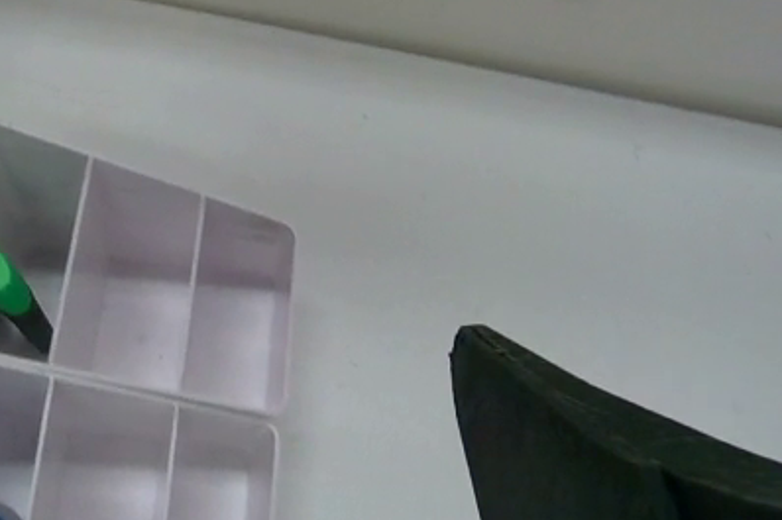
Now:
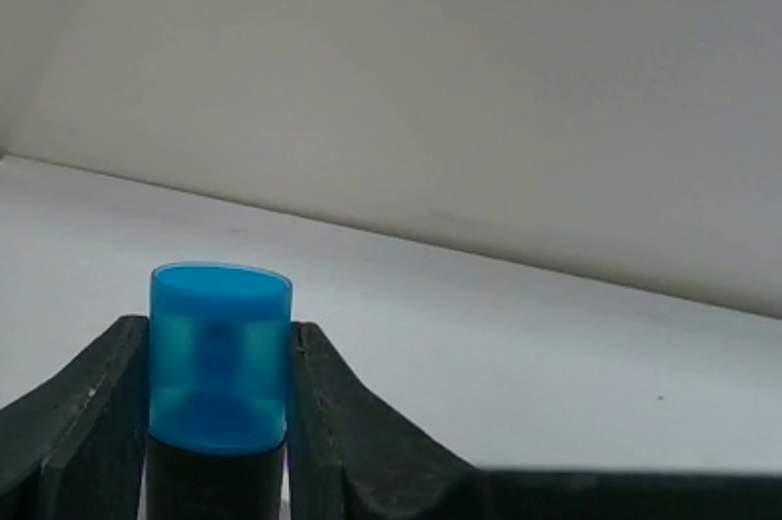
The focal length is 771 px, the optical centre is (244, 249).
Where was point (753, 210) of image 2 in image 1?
out of view
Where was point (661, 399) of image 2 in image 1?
[364, 119]
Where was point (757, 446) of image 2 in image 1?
[423, 146]
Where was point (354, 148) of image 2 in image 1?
out of view
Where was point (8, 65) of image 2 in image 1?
out of view
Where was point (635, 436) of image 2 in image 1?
[346, 145]
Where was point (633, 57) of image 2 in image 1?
out of view
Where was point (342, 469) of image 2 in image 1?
on the gripper
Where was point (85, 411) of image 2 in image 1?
on the gripper
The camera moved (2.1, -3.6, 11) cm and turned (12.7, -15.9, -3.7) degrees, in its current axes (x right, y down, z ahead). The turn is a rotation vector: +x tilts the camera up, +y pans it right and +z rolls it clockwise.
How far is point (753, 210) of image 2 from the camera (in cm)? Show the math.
Same point in image 1: out of view, so can't triangulate
Estimated depth ≈ 32.3 cm
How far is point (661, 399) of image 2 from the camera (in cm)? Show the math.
Same point in image 1: (364, 119)
Lens distortion: small
Corrected for the turn = (364, 119) rotated by (-12.7, 15.9, 3.7) degrees = (600, 304)
Disparity in y = 304 - 399 = -95 px
Pixels from centre = 304 - 249 = 55 px
Depth = (focal length * move down - pixels from centre * move ahead) / disparity = (771 * (-3.6) - 55 * 11) / (-95) = (-2775.6 - 605) / (-95) = -3380.6 / (-95) = 35.6 cm
